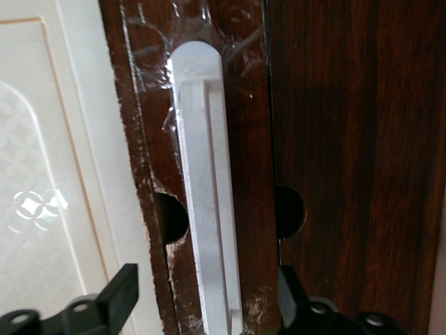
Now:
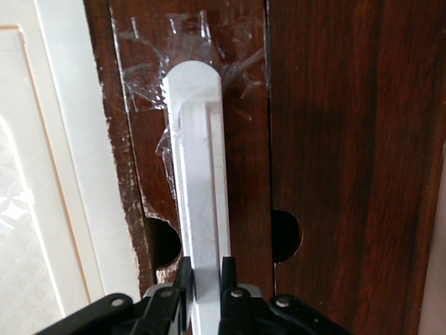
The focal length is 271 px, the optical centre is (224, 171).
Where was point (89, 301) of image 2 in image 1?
[106, 276]
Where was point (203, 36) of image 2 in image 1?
[204, 18]
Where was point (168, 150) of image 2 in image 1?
[174, 127]
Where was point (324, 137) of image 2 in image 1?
[325, 113]
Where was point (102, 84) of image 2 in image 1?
[113, 67]
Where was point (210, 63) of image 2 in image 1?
[210, 43]
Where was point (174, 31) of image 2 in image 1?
[177, 15]
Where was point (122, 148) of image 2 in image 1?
[133, 127]
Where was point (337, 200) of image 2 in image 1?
[340, 176]
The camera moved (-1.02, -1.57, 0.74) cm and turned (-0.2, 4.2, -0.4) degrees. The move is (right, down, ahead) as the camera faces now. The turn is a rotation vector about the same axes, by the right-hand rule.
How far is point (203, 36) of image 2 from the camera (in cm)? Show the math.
In image 1: (204, 18)
Lens distortion: small
Without the rotation = (204, 18) rotated by (0.2, -4.2, 0.4) degrees = (185, 15)
Parallax in y = 15 - 36 = -21 px
Pixels from centre = 15 - 171 = -156 px
Depth = (focal length * move down - pixels from centre * move ahead) / parallax = (271 * (-1.57) - (-156) * 0.74) / (-21) = (-425.47 - (-115.44)) / (-21) = -310.03 / (-21) = 14.8 cm
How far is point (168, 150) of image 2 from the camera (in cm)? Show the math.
In image 1: (174, 127)
Lens distortion: small
Without the rotation = (174, 127) rotated by (0.2, -4.2, 0.4) degrees = (153, 125)
Parallax in y = 125 - 150 = -25 px
Pixels from centre = 125 - 171 = -46 px
Depth = (focal length * move down - pixels from centre * move ahead) / parallax = (271 * (-1.57) - (-46) * 0.74) / (-25) = (-425.47 - (-34.04)) / (-25) = -391.43 / (-25) = 15.7 cm
